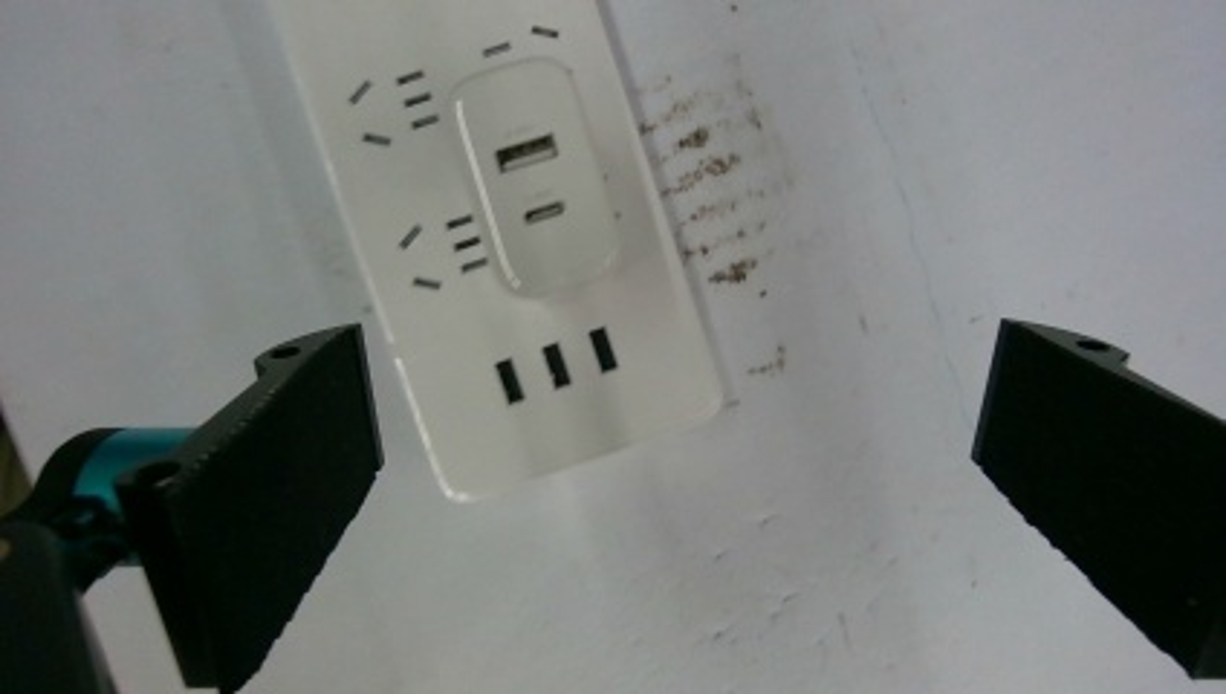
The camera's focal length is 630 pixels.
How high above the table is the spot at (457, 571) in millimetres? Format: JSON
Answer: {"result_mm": 0}
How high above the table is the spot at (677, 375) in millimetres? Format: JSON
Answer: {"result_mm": 29}
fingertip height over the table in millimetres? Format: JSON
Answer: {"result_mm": 96}
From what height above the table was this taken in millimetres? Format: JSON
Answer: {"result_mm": 207}
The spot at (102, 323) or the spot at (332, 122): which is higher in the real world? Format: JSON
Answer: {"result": "spot at (332, 122)"}
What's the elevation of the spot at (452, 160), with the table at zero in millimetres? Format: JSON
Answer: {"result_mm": 28}
